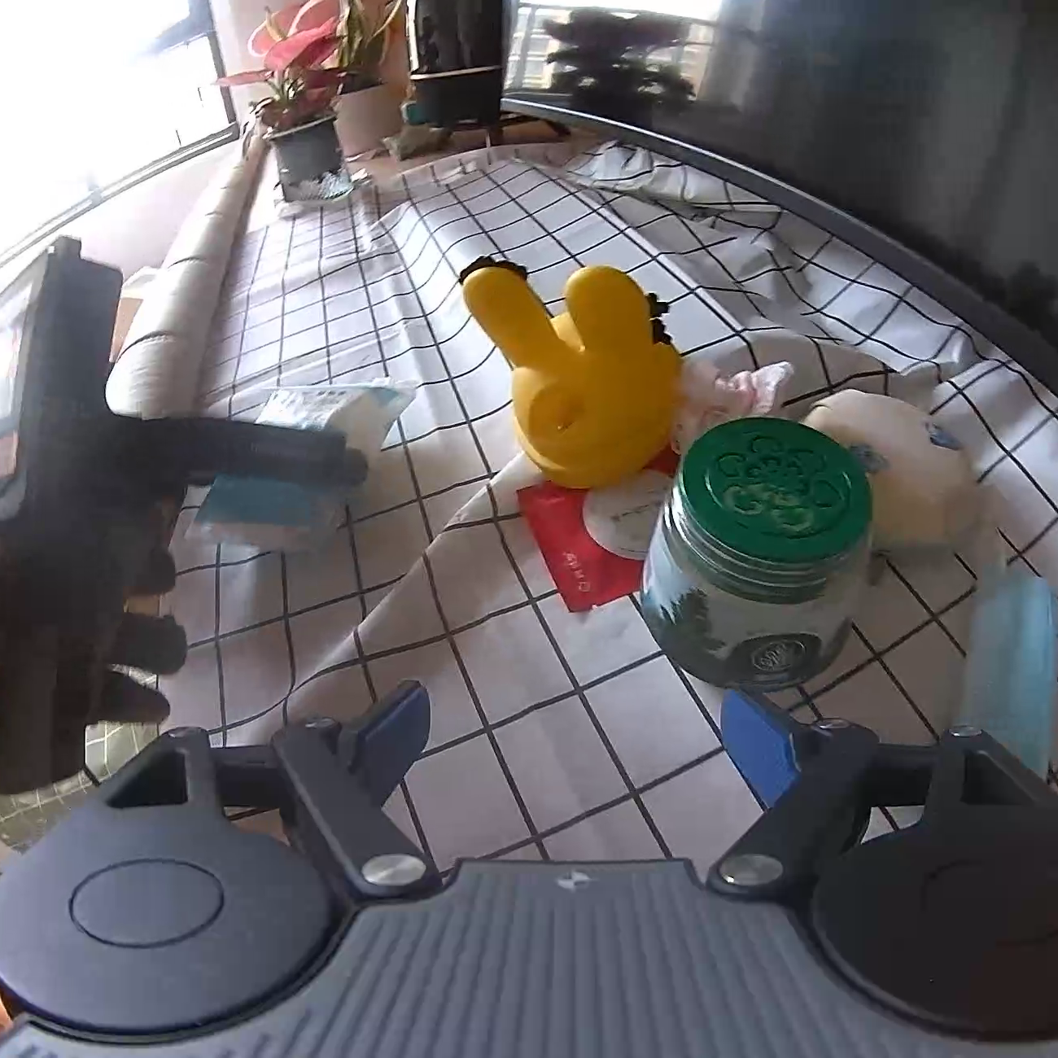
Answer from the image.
Suppose the robot spins its wrist half a turn around the camera's viewing axis. Would the yellow rabbit-eared soft toy then appear left or right of the green-lidded jar?
A) left B) right
B
If pixel size alone were used to judge real size, would that method overestimate or underestimate the green-lidded jar relative to the red packet at pixel [590, 534]?
A) overestimate B) underestimate
A
If the green-lidded jar were stacked directly on top of the yellow rabbit-eared soft toy, which way would the green-lidded jar have to shift sideways in the image: right or left?
A) left B) right
A
Which direction should the red packet at pixel [590, 534] be pushed, toward the camera or away from the camera, so it ends up the same distance from the lens as the green-lidded jar?
A) away from the camera B) toward the camera
B
Suppose the gripper picks items starting from the bottom of the frame and working up. Which of the yellow rabbit-eared soft toy or the green-lidded jar does it pick second?
A) the yellow rabbit-eared soft toy B) the green-lidded jar
A
Compared with the yellow rabbit-eared soft toy, does the red packet at pixel [590, 534] have more room between it and the photo's top edge?
A) yes B) no
A
